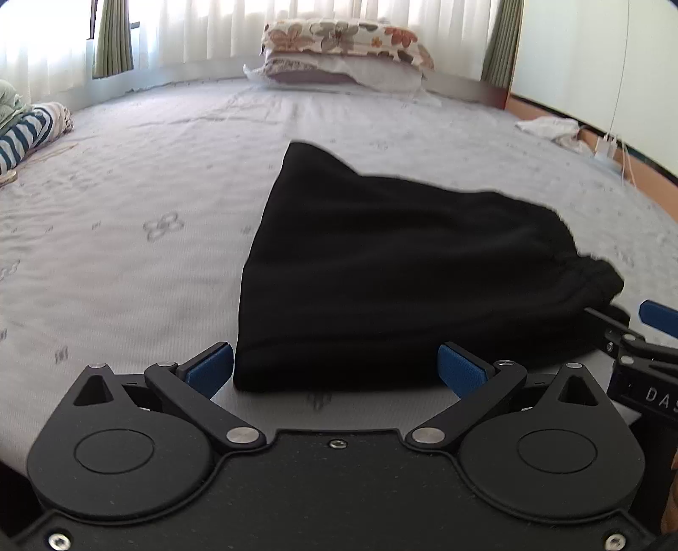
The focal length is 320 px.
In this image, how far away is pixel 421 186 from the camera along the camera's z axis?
0.313 m

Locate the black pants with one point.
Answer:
(382, 271)

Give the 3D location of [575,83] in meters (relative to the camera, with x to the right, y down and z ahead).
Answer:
(1.066, -0.816, 0.930)

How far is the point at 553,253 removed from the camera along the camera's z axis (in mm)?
242

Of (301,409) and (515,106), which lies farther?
(515,106)

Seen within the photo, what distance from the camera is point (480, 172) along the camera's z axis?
49.8cm

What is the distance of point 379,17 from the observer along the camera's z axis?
52.07 inches

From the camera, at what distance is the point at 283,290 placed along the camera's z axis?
18.2cm

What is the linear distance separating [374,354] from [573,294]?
171mm

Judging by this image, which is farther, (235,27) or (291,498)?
(235,27)

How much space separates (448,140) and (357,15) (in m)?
1.224

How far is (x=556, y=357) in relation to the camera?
17.9cm

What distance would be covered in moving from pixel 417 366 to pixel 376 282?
0.188 feet

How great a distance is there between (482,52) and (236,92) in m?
1.461

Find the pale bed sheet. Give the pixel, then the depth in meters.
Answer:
(127, 212), 0.283 meters

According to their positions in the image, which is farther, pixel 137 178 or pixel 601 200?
pixel 601 200

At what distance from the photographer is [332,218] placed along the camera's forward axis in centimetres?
23.8

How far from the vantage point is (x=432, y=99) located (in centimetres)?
118.9

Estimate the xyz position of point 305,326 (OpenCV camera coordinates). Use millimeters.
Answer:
(-16, 30, 153)
